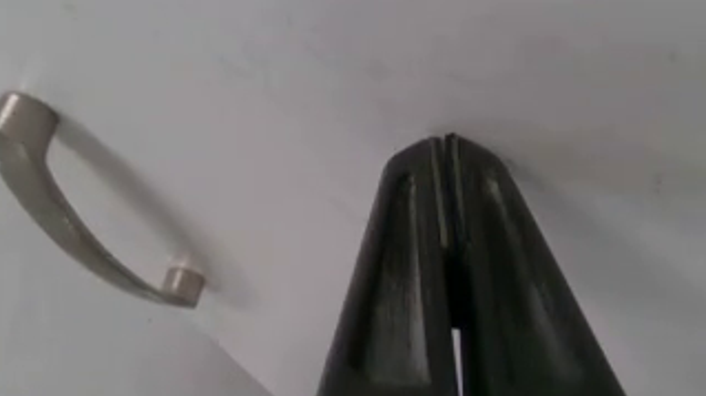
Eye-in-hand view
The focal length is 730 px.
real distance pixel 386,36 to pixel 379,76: 0.6 inches
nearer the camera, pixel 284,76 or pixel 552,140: Pixel 552,140
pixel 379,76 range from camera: 6.2 inches
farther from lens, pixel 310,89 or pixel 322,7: Pixel 310,89
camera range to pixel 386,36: 5.7 inches
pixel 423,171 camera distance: 5.9 inches
